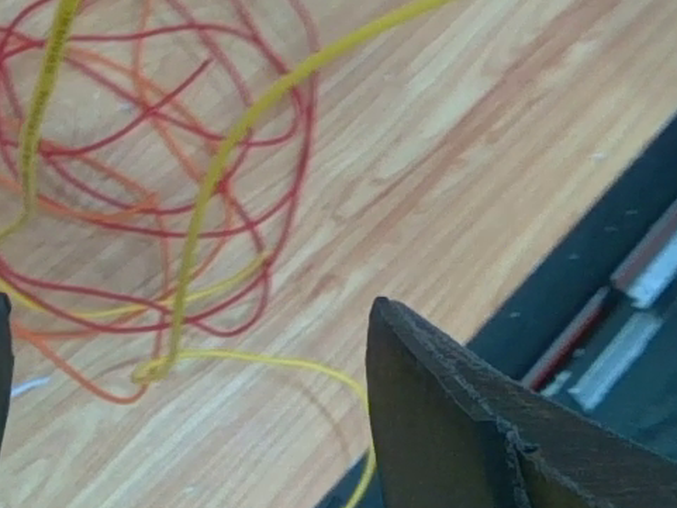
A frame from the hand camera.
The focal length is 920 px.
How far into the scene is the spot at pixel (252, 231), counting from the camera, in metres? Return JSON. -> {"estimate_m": 0.349}
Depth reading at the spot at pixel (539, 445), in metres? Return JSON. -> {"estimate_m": 0.093}
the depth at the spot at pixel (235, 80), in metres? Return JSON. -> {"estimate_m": 0.356}
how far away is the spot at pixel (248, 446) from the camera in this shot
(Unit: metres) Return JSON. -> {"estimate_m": 0.340}
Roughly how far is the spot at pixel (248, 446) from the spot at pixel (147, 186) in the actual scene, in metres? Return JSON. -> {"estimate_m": 0.103}
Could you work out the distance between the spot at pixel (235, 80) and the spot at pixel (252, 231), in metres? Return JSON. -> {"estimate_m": 0.060}
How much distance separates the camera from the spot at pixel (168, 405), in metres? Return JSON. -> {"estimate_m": 0.328}
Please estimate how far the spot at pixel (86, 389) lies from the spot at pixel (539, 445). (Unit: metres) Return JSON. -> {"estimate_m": 0.249}
